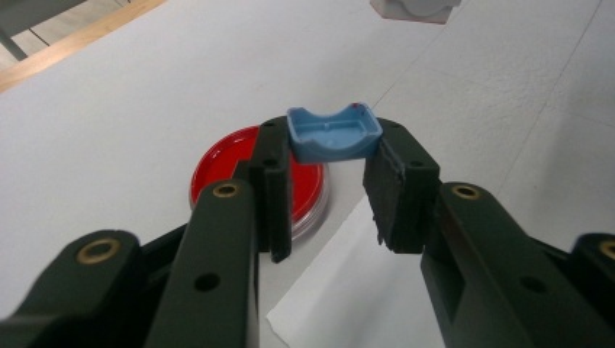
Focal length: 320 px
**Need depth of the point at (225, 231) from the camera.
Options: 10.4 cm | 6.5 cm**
6.5 cm

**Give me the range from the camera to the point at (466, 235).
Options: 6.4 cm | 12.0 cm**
6.4 cm

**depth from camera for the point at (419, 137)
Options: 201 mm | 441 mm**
201 mm

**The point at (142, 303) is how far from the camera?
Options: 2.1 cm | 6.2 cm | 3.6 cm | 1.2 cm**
6.2 cm

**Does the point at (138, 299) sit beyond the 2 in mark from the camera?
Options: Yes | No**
Yes

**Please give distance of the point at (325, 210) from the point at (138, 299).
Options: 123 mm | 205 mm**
123 mm

